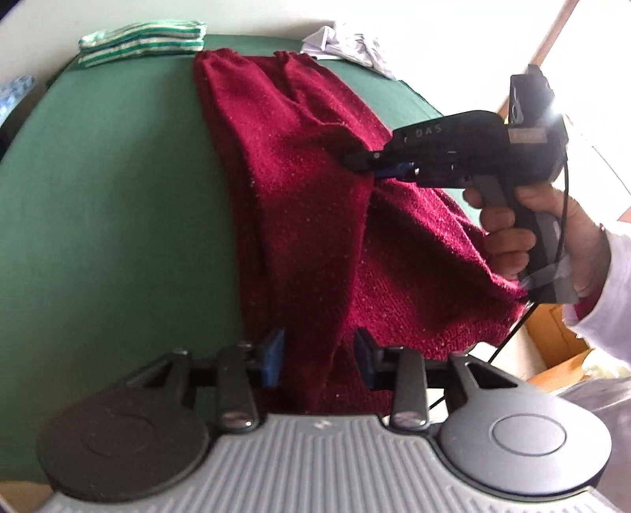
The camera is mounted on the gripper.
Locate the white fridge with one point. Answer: white fridge not visible
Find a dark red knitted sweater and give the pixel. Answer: <299, 189>
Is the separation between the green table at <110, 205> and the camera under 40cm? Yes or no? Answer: yes
